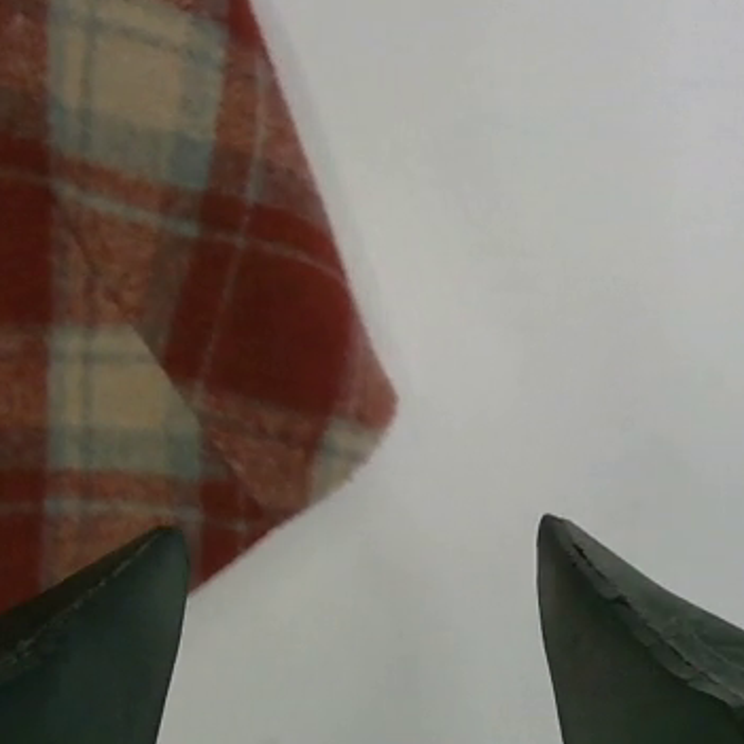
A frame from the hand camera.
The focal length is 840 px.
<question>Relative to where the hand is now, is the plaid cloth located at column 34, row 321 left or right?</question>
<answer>left</answer>
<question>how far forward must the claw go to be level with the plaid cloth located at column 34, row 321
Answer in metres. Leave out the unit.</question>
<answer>0.101</answer>
